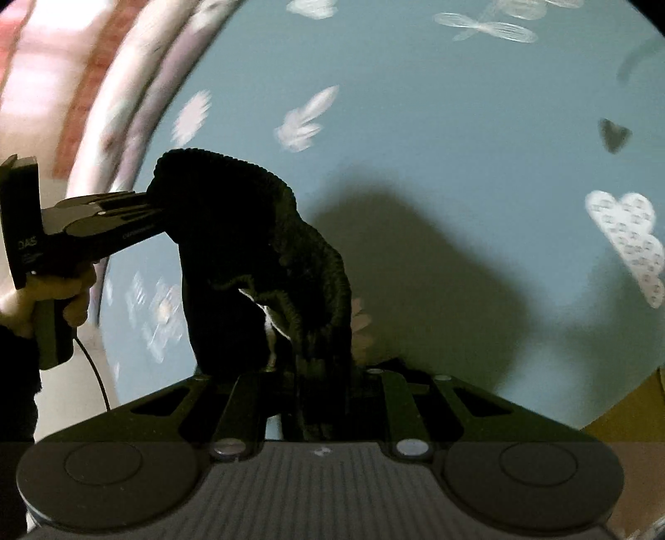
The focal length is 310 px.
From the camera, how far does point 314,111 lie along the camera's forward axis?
1.197 ft

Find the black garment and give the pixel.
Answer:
[266, 258]

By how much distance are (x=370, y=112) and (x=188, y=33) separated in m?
0.589

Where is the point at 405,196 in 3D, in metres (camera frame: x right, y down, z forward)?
(0.081, -0.090, 0.299)

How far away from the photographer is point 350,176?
1.102ft

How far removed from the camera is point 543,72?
0.640 ft

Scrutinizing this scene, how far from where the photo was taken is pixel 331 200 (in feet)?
1.155

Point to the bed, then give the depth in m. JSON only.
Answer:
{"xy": [457, 124], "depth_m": 0.259}

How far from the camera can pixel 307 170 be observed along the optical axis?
1.229 feet

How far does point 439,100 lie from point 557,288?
219 mm

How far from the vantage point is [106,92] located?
54.8cm

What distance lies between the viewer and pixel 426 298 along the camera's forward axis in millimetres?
288

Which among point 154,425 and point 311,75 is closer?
point 154,425

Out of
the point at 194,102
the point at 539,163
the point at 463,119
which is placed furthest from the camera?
the point at 194,102

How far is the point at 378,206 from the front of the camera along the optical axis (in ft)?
1.039

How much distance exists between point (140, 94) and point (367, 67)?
0.639 m

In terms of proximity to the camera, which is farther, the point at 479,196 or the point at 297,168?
the point at 297,168

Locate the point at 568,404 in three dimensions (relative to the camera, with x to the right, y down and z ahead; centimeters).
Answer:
(22.0, 10.8, 20.1)
